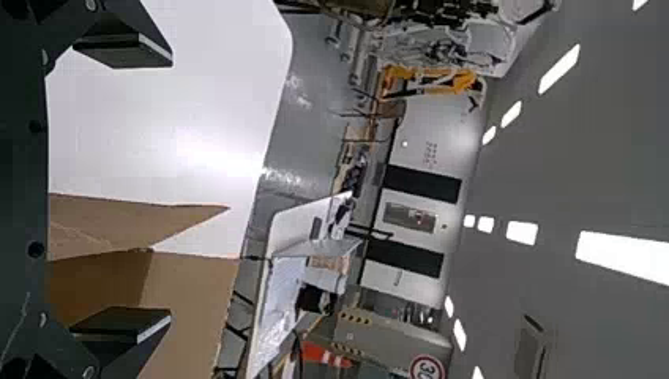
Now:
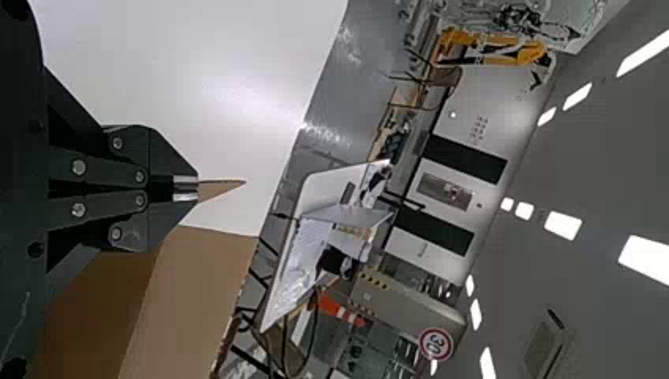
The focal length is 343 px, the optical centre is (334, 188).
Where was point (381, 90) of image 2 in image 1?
[333, 128]
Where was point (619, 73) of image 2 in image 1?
[540, 90]
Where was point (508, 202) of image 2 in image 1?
[470, 219]
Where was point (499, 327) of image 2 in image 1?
[485, 343]
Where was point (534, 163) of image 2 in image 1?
[486, 179]
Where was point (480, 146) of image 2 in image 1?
[435, 169]
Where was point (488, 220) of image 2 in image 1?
[455, 239]
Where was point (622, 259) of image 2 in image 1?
[578, 255]
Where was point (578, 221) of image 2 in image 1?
[534, 227]
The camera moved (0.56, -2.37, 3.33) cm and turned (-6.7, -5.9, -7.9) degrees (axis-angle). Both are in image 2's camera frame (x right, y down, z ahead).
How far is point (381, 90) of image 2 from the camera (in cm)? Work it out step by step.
Match in image 1: (333, 128)
Lens distortion: small
With the camera's turn undone = (333, 128) rotated by (6.7, 5.9, 7.9) degrees = (380, 88)
Disparity in y = 88 - 90 = -2 px, too small to triangulate
Depth ≈ 391.8 cm
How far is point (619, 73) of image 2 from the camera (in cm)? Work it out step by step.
Match in image 1: (540, 90)
Lens distortion: small
With the camera's turn undone = (540, 90) rotated by (6.7, 5.9, 7.9) degrees = (617, 72)
Disparity in x = 617 - 619 = -2 px, too small to triangulate
Depth ≈ 492.7 cm
